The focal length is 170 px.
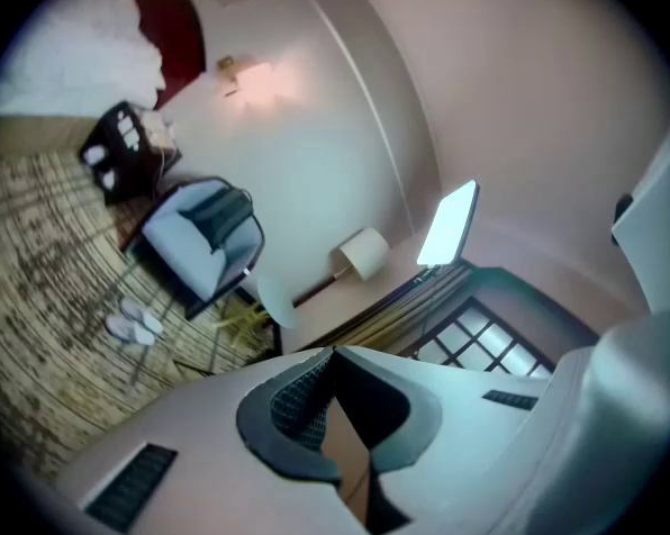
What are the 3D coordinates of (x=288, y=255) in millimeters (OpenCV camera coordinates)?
(-485, -122, 1729)

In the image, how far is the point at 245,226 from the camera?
127.4cm

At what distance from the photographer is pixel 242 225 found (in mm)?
1248

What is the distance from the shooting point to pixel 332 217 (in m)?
1.68

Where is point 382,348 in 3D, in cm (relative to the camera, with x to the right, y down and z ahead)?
(43.7, 75.1, 145.9)

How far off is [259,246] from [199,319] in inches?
29.33

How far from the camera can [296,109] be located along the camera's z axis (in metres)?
1.09

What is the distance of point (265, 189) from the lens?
135.4 centimetres

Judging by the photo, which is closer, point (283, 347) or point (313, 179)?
point (313, 179)

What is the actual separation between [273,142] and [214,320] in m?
1.58

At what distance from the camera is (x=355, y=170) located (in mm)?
1512

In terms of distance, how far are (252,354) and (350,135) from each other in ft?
7.35

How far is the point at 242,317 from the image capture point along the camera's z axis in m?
1.22

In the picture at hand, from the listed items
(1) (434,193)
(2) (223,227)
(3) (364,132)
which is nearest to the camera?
(2) (223,227)

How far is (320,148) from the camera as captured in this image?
1.32m

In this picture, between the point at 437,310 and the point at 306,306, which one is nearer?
the point at 437,310

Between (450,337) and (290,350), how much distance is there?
1.57m

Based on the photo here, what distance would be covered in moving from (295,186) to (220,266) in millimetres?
932

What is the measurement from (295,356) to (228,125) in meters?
1.73

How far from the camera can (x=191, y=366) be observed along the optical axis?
802 mm

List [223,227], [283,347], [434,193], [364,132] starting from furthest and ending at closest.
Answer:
1. [434,193]
2. [283,347]
3. [364,132]
4. [223,227]

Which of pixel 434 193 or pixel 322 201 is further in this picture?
pixel 434 193

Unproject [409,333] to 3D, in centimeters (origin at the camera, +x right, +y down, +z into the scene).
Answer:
(69.3, 61.7, 146.5)
